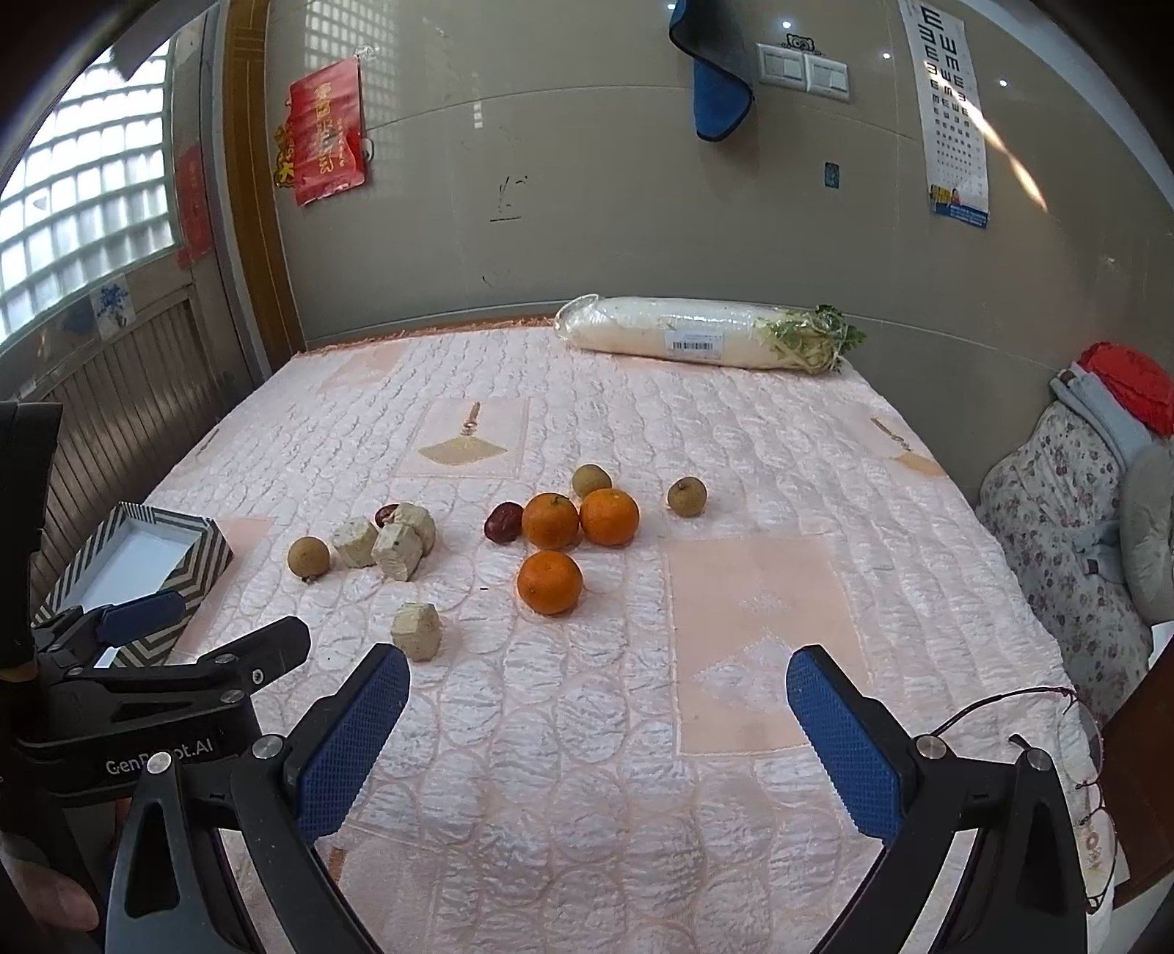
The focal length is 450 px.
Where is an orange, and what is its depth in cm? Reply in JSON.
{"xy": [548, 577], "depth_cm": 22.0}
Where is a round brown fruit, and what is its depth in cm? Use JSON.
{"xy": [687, 494], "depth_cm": 27.1}
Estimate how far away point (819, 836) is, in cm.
13.1
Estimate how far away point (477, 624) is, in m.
0.226
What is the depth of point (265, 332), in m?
0.649
